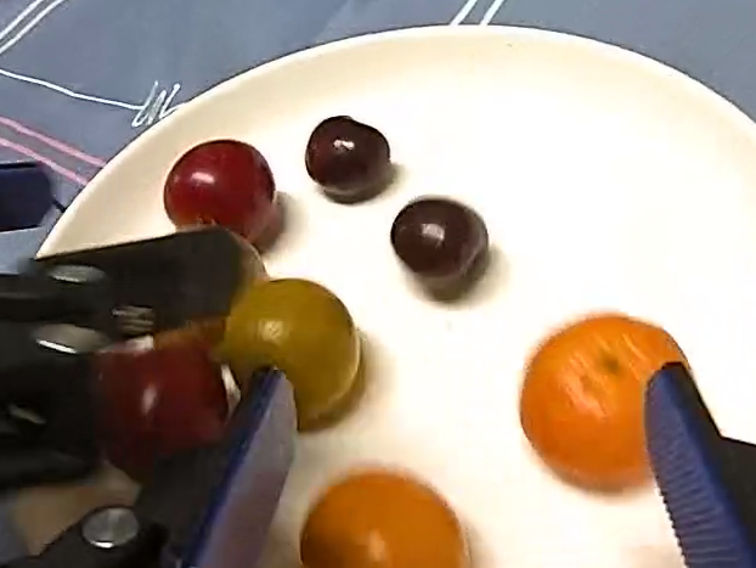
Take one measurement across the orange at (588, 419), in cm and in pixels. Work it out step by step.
Physical size ≈ 4.3 cm
Edge pixels: (570, 482), (620, 315)
Size in pixels = √((620 − 570)² + (482 − 315)²) = 174 px
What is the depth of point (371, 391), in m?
0.214
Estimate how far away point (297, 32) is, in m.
0.367
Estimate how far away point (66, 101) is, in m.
0.357
